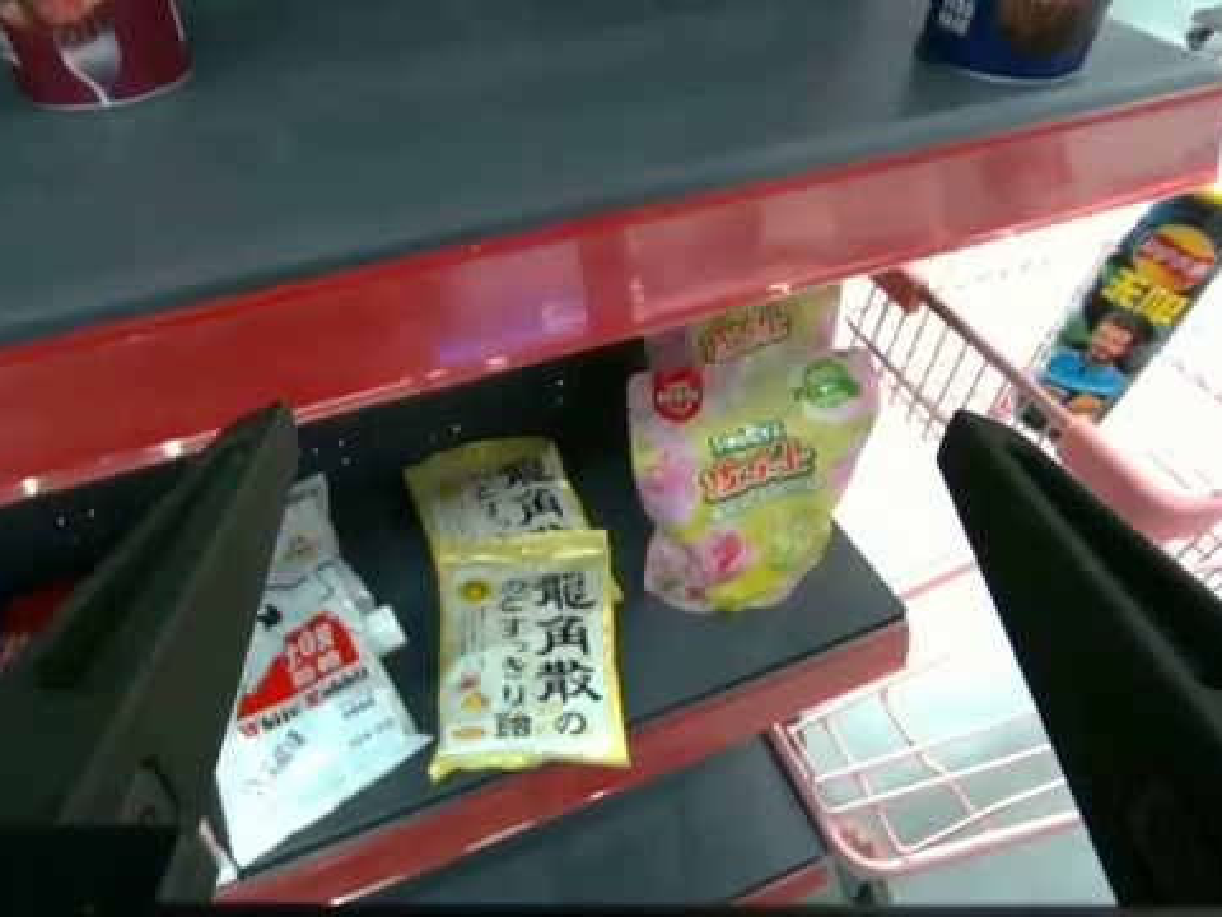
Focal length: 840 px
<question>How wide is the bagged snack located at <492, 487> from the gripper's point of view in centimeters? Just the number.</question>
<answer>12.7</answer>
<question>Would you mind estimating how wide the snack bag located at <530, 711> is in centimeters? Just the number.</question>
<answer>12.3</answer>
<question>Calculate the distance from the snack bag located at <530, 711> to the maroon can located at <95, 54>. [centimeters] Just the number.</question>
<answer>43.5</answer>
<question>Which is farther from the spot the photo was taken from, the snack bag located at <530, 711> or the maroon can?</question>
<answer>snack bag</answer>
